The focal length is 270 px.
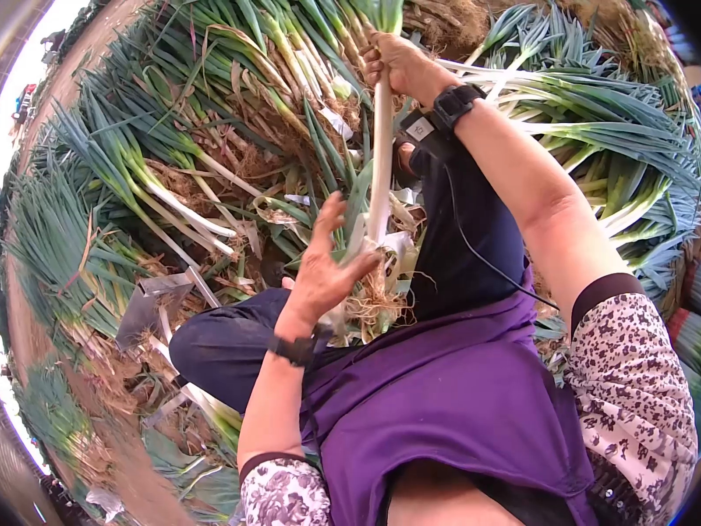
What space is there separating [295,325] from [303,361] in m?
0.049

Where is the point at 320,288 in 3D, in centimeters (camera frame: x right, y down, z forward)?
(-3.4, 2.9, 30.5)

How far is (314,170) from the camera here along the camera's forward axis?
0.732m

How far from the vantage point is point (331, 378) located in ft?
1.202

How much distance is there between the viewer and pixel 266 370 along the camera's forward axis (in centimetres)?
29.5

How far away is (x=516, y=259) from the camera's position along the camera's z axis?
0.331 meters

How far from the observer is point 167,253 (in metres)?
0.825

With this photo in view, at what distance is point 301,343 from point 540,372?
0.260 m

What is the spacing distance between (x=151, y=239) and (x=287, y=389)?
843 millimetres

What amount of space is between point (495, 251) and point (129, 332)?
0.882m

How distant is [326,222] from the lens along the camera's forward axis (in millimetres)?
321

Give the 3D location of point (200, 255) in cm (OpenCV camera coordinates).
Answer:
(-54.6, -3.1, 87.3)

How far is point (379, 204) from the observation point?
1.094 ft

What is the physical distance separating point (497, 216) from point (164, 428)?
1678mm

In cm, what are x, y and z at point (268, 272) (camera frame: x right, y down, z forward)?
(-25.7, 3.0, 82.2)

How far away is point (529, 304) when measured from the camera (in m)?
0.331

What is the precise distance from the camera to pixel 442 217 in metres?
0.341
